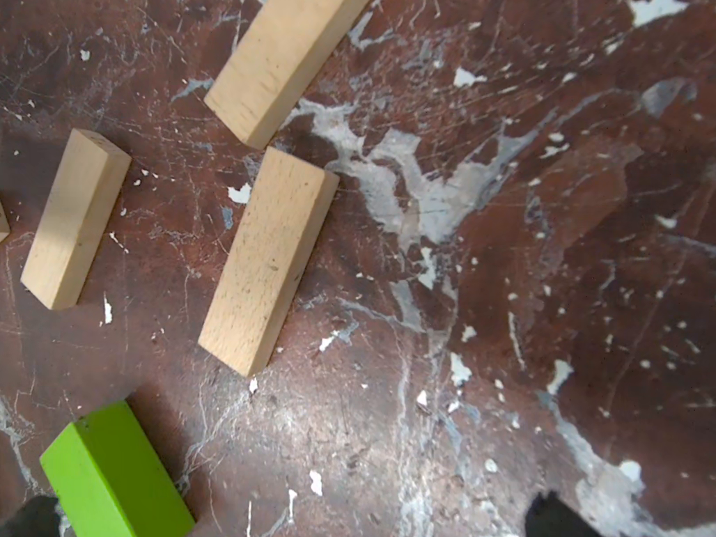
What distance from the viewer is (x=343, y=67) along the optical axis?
6.60 inches

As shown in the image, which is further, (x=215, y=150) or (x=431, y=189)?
(x=215, y=150)

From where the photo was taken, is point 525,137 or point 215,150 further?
point 215,150

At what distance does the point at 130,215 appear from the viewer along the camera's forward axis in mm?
199

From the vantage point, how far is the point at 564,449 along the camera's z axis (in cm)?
15.4

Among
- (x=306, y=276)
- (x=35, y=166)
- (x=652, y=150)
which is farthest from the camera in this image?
(x=35, y=166)

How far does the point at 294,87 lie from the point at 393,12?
1.59 inches

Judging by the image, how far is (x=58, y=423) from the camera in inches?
8.74

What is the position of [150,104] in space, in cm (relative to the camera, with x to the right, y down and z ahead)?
(-9.2, -6.7, 19.2)

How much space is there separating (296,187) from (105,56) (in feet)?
0.394

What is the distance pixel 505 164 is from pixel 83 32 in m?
0.194

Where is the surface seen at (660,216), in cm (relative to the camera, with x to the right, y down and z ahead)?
(8.1, -1.4, 14.3)

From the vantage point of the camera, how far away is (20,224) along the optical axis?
222mm

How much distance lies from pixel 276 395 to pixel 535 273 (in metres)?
0.101

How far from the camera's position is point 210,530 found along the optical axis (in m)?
0.196

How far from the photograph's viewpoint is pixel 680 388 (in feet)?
0.474

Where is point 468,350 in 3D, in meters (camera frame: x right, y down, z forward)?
(0.034, 0.024, 0.160)

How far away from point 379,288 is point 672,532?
0.334ft

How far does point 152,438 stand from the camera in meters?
0.204

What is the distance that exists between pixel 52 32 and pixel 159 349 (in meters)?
0.155

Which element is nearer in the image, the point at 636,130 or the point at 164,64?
the point at 636,130

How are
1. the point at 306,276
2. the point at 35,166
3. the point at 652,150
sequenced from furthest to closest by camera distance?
1. the point at 35,166
2. the point at 306,276
3. the point at 652,150

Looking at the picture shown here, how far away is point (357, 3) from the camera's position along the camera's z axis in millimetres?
157
